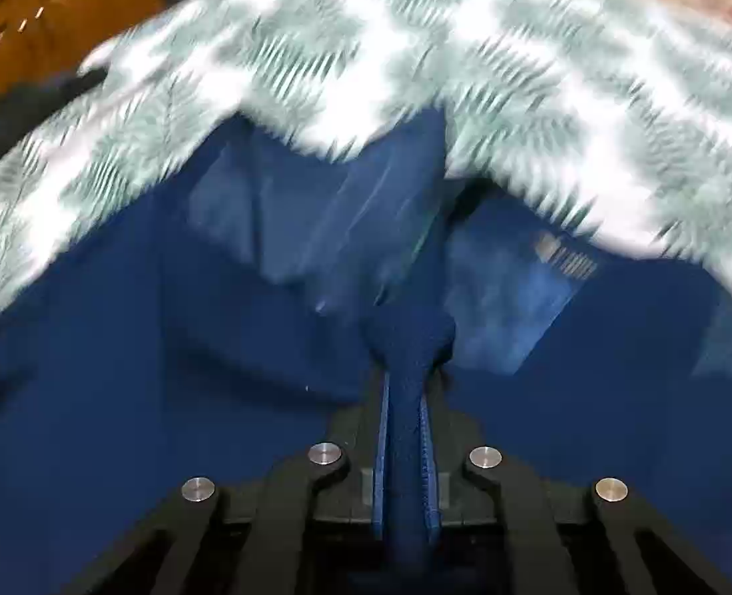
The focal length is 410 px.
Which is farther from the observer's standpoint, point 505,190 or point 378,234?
point 505,190

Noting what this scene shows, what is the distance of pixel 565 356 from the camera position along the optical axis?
14.8 centimetres

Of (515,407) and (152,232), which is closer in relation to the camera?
(515,407)

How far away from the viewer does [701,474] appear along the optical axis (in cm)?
10.2

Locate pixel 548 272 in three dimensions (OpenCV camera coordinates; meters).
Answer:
(0.084, -0.011, 0.176)

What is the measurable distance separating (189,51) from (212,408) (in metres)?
0.421

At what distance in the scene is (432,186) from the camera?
0.600 feet

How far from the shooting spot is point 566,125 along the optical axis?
250mm

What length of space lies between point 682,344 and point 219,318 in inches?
7.54

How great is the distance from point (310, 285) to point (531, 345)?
0.312 ft

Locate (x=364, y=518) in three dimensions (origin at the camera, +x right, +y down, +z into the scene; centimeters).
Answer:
(-0.1, 3.7, 6.2)

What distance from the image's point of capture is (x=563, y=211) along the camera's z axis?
209 millimetres

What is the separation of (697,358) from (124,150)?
41.0 cm

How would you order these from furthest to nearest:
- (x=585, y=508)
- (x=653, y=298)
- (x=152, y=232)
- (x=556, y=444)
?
(x=152, y=232) → (x=653, y=298) → (x=556, y=444) → (x=585, y=508)

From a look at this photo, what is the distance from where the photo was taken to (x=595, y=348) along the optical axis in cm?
14.5

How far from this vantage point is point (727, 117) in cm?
24.4

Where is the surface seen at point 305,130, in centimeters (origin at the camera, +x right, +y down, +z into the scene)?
(-4.4, -11.6, 27.0)

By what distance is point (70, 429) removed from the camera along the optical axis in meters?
0.137

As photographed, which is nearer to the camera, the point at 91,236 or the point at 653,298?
the point at 653,298

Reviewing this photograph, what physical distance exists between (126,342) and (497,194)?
19.5cm

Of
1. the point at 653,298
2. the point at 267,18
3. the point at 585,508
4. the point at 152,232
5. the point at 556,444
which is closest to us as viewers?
the point at 585,508

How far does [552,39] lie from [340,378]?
39.3 centimetres

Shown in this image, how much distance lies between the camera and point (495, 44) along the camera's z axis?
12.64 inches
